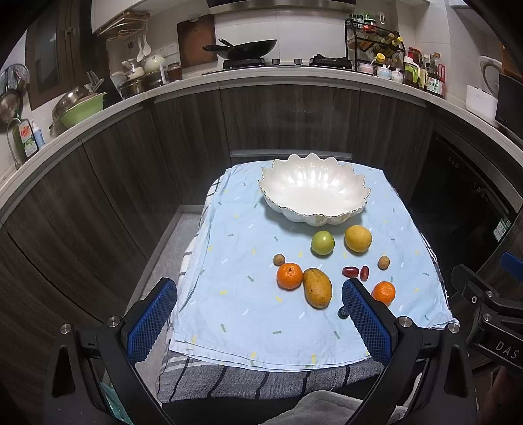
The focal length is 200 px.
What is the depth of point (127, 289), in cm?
71.8
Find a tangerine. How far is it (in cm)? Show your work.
Position in the image: (289, 275)
Edge pixels: (289, 262), (289, 289)
Span in the image = 289 - 262 = 27 px
Real span ≈ 4.8 cm
Depth = focal length · real span / span in the image = 200 · 4.8 / 27 = 35.6 cm
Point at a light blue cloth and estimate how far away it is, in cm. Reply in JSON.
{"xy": [233, 316], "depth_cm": 31.6}
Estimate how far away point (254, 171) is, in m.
0.65
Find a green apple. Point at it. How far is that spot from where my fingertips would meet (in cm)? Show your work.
Where the fingertips would meet: pixel (259, 275), depth ≈ 13.1 cm
Green apple: pixel (322, 244), depth ≈ 37.7 cm
Forward = object depth - fingertip depth = 37.7 - 13.1 = 24.6 cm
Right of the fingertips ≈ 12.2 cm
Down from the fingertips ≈ 0.7 cm
Distance = √(forward² + right² + down²) = √(24.6² + 12.2² + 0.7²) = 27.5 cm
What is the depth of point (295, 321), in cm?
30.2
